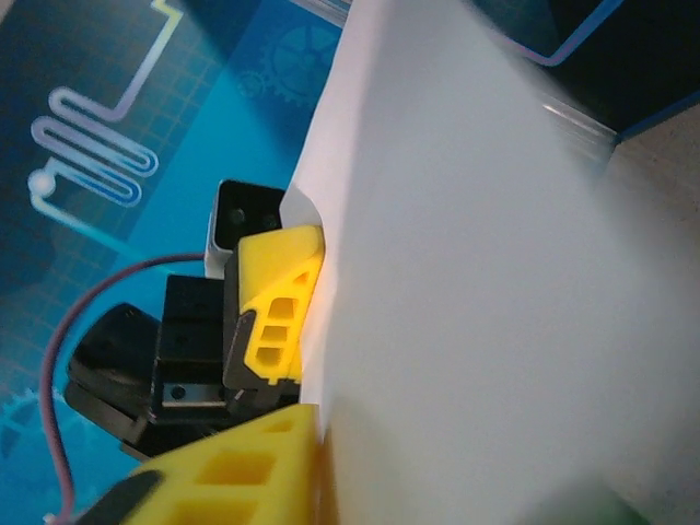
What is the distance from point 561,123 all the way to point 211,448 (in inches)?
29.94

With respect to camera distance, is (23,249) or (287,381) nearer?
(287,381)

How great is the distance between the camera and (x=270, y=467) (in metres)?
0.071

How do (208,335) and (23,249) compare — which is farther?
(23,249)

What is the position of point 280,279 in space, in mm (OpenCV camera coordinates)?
(-25, 4, 149)

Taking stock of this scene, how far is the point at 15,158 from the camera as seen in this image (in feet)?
2.124

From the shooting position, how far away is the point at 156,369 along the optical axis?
7.37 inches

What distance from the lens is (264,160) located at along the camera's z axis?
0.675m

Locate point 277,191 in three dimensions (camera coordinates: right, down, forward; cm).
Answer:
(-4.3, -4.3, 24.8)

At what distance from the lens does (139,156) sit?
2.167 ft

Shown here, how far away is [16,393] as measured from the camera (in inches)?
25.03

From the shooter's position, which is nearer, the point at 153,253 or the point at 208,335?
the point at 208,335

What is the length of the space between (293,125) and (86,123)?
1.045 ft

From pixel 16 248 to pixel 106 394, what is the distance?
21.85 inches

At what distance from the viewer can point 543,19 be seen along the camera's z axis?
0.546 meters

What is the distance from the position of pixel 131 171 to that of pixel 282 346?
61.3cm

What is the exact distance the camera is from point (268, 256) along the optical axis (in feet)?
0.514
